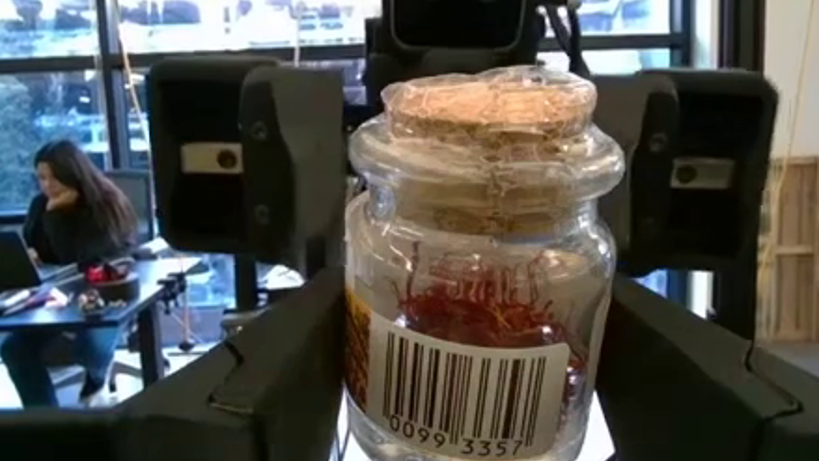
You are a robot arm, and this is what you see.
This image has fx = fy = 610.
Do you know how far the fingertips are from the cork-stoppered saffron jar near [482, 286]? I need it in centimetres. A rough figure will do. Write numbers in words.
Three centimetres.
